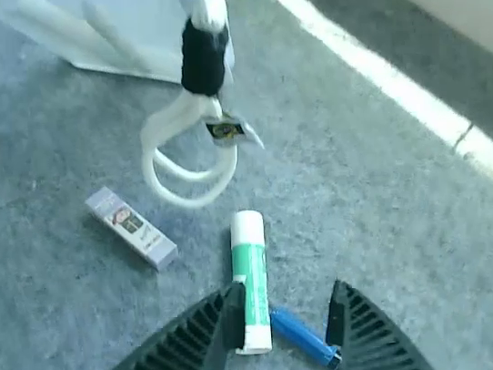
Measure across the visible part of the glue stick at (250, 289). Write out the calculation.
Real size ~ 8.3 cm
Opposite edges: (247, 210), (254, 354)
Size in the image = sqrt((254 - 247)**2 + (354 - 210)**2) = 144 px
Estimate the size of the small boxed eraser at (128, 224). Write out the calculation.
Real size ~ 6.1 cm
Opposite edges: (93, 194), (171, 261)
Size in the image = sqrt((171 - 93)**2 + (261 - 194)**2) = 103 px
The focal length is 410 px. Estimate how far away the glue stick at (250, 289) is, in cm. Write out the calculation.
Distance from the camera = focal length * real size / size in the image = 410 * 8.3 / 144 = 23.6 cm
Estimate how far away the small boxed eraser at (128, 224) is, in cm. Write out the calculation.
Distance from the camera = focal length * real size / size in the image = 410 * 6.1 / 103 = 24.3 cm
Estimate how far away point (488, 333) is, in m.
0.249
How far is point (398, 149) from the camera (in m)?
0.316
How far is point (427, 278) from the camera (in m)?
0.261
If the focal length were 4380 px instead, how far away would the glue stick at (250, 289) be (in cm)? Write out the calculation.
Distance from the camera = focal length * real size / size in the image = 4380 * 8.3 / 144 = 252.5 cm
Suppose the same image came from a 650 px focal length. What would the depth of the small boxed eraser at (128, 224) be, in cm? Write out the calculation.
Distance from the camera = focal length * real size / size in the image = 650 * 6.1 / 103 = 38.5 cm
